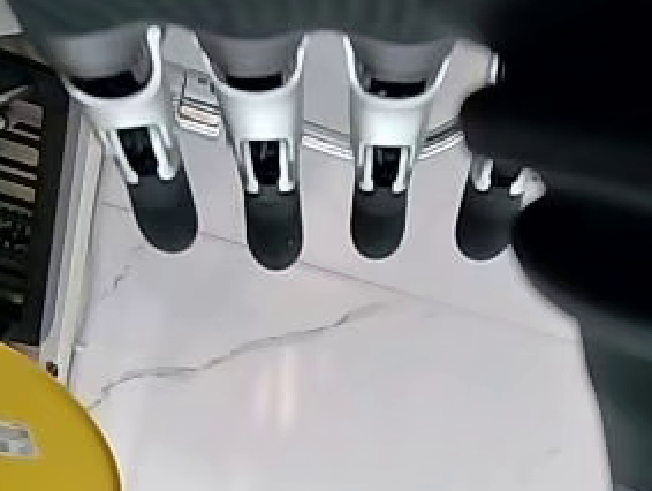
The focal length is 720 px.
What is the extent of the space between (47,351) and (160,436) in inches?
8.58

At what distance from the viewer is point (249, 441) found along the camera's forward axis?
2.652 feet

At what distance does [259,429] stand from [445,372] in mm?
224

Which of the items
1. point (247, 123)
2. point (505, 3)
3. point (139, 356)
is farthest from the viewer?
point (139, 356)

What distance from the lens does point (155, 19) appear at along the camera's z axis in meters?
0.080

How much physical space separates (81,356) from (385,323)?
323 millimetres

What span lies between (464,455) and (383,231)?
0.711m

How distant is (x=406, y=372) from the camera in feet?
2.596

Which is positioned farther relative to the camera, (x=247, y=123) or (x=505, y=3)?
(x=247, y=123)

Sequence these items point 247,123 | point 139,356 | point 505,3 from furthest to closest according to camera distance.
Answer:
point 139,356 > point 247,123 > point 505,3

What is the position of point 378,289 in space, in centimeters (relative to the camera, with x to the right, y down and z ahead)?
(5.5, 4.7, 76.1)

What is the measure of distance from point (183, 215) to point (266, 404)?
2.128 feet

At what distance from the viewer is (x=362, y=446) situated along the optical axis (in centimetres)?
81.9

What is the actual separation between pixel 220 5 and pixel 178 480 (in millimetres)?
819

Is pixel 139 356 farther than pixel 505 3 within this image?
Yes

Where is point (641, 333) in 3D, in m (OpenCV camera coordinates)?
(0.025, 0.007, 0.055)

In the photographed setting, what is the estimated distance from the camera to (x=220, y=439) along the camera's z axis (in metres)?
0.805

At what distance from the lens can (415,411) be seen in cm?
80.7

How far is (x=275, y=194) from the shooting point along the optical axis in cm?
17.3

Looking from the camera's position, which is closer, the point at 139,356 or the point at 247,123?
the point at 247,123

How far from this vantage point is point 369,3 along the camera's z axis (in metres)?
0.066

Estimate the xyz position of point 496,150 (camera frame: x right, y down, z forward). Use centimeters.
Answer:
(1.5, -0.8, 6.4)

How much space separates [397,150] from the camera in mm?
146
